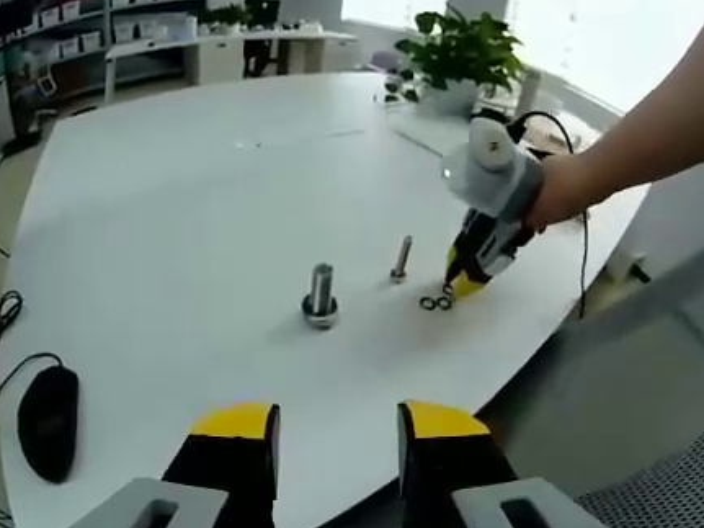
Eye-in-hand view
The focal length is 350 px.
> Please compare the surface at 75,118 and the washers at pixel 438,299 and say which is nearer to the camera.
The nearer one is the washers at pixel 438,299.
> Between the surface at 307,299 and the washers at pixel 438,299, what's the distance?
About 15.1 cm apart.
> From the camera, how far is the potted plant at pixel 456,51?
Somewhere near 85.9 cm.
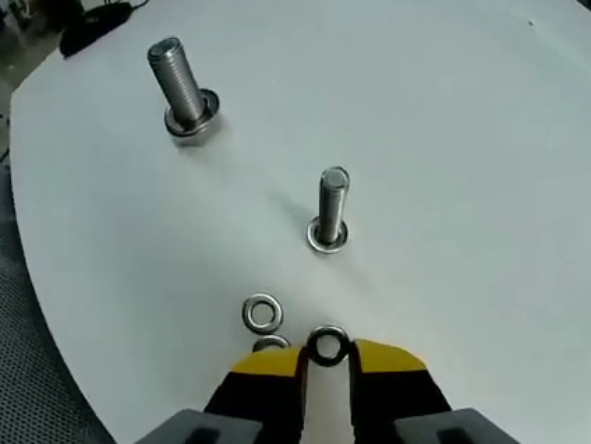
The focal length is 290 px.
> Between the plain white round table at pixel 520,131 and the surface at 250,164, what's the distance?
About 19.5 cm apart.
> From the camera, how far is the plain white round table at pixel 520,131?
Somewhere near 16.4 cm.
